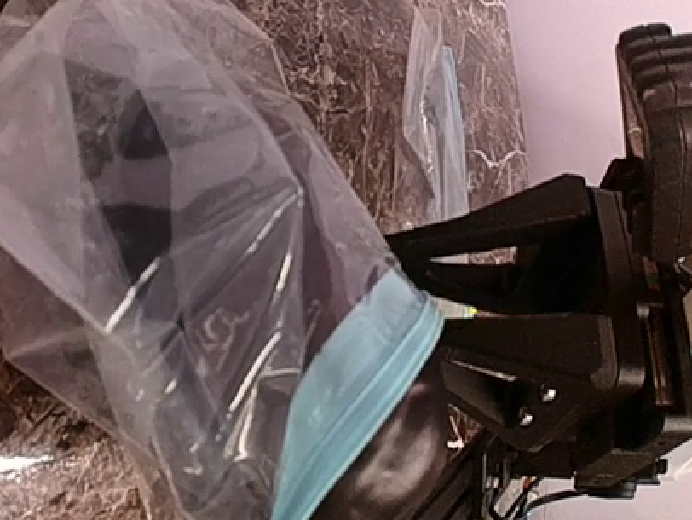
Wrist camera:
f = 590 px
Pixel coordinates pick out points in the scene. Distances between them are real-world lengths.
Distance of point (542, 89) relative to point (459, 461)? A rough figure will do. 0.48 m
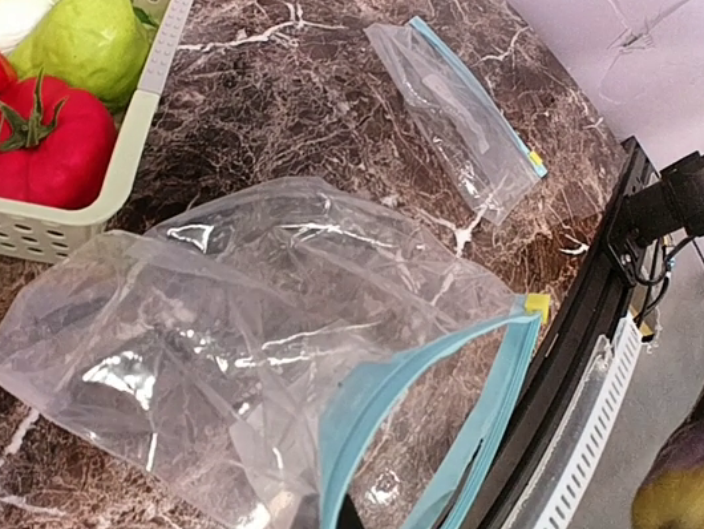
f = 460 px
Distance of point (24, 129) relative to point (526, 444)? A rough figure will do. 0.37 m
